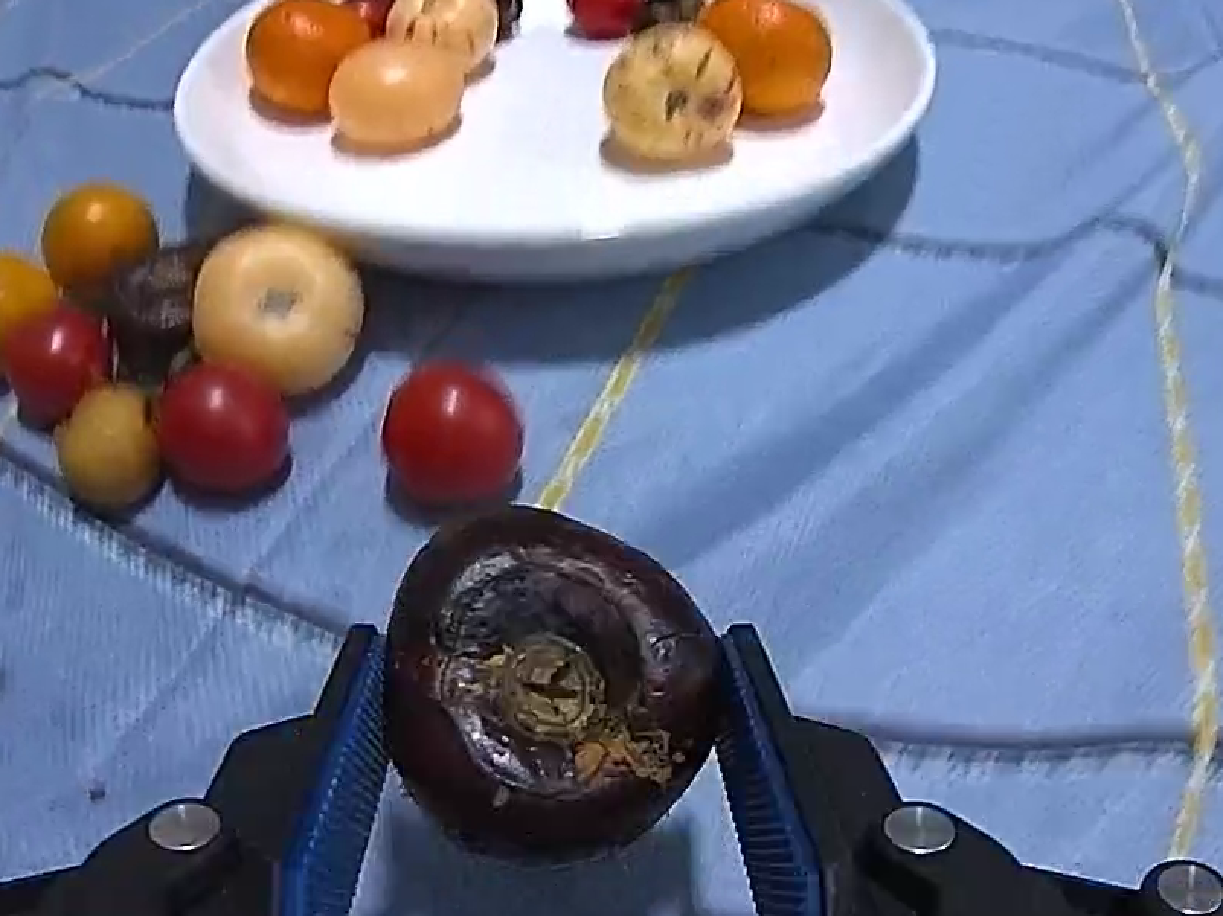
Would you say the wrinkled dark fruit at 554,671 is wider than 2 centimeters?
Yes

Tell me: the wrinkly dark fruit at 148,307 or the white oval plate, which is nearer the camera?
The wrinkly dark fruit

